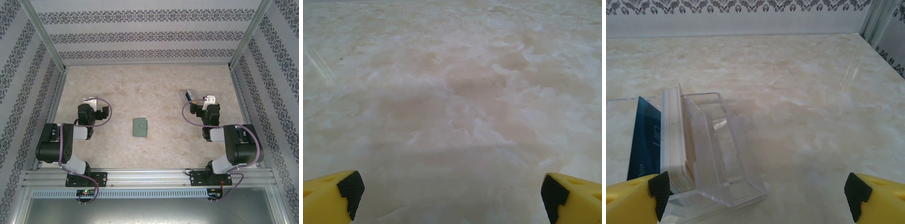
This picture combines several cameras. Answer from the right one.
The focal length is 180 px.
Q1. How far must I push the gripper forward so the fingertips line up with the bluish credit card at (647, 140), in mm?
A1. 36 mm in the pointing direction.

